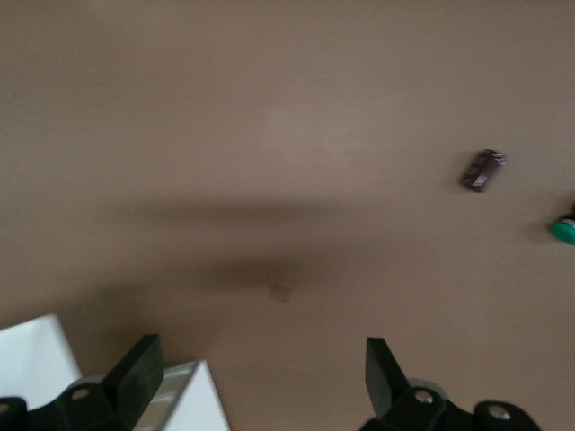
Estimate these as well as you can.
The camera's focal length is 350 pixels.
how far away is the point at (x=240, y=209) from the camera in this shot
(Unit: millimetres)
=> about 481 mm
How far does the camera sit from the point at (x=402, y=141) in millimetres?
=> about 463 mm
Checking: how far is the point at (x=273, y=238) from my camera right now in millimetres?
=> about 486 mm
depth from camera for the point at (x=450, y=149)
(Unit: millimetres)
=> about 463 mm
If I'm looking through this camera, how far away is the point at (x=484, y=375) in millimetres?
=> about 509 mm
